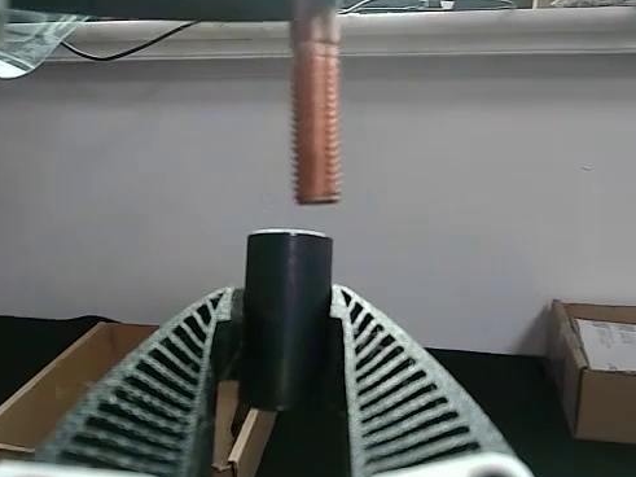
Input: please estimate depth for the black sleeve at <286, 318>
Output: 12.5 cm.
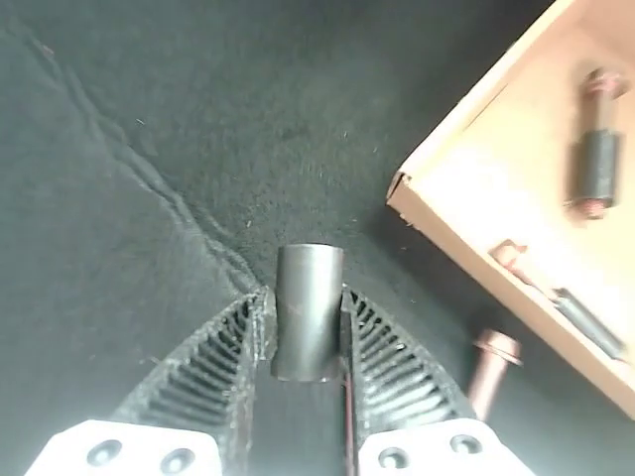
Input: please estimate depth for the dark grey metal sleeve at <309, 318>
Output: 12.5 cm.
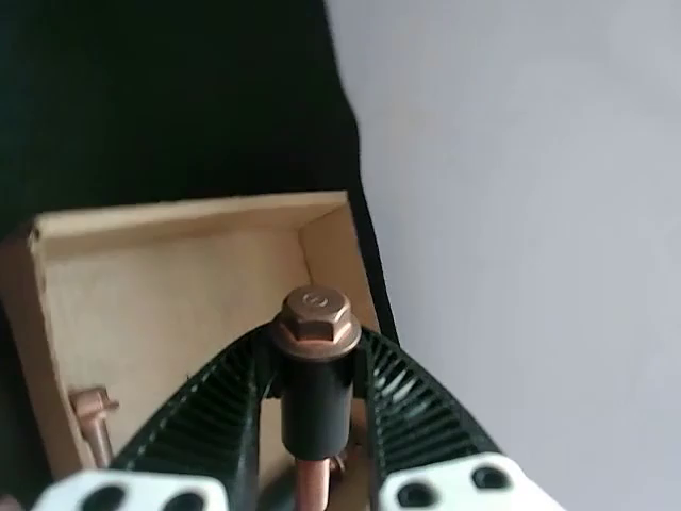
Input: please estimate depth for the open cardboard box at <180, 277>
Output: 23.9 cm.
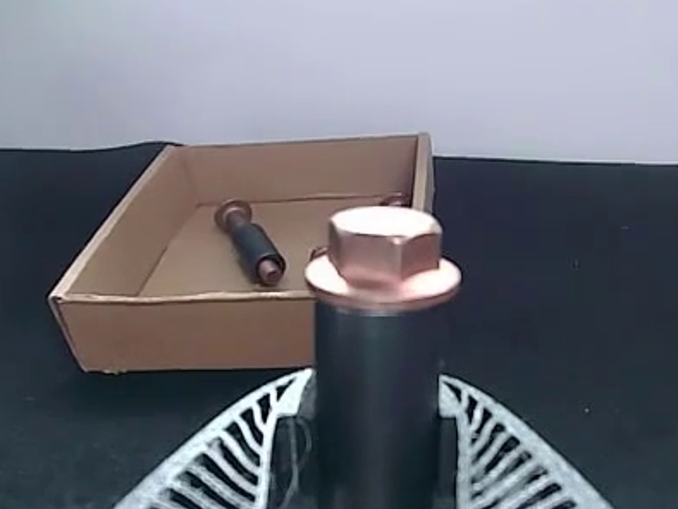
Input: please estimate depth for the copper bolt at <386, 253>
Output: 11.2 cm.
